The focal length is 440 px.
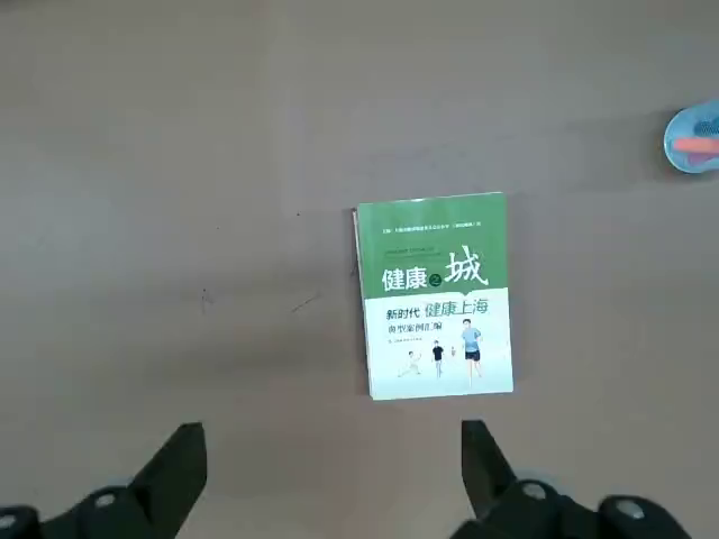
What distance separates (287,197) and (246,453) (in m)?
0.34

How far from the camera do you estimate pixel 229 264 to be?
1.825ft

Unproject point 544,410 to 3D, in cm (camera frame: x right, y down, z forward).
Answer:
(24.4, 18.5, 57.5)

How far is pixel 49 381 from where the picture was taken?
57.0 cm

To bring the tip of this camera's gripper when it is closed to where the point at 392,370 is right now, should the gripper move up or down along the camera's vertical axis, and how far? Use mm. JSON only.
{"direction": "down", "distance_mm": 65}

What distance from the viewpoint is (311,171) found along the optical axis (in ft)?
1.79

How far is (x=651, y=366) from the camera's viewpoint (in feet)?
1.87

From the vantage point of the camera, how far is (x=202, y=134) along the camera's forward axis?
1.772 ft

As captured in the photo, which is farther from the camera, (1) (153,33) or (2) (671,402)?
(2) (671,402)

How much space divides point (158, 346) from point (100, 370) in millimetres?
85

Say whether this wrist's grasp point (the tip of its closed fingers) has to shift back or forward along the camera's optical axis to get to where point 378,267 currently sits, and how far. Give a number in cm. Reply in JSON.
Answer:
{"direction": "forward", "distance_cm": 35.9}

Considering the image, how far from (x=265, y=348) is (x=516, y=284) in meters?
0.33

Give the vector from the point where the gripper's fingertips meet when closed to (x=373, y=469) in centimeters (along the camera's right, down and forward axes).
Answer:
(2.5, 21.2, 42.7)

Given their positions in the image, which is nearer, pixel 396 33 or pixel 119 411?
pixel 396 33

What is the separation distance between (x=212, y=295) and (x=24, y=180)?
0.908 feet

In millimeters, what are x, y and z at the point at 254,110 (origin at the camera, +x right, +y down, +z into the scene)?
(-132, -200, 538)

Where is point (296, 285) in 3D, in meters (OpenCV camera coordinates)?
(-0.083, 0.018, 0.559)

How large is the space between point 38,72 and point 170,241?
0.26 m

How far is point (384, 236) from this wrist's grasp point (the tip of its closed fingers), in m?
0.37

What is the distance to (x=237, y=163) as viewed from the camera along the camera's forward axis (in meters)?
0.54

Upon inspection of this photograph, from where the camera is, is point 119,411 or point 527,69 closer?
point 527,69

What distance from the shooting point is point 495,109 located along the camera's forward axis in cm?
53.8

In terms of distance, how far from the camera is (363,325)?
56.3 cm

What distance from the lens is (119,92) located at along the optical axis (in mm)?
535

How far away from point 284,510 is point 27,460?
1.152 ft
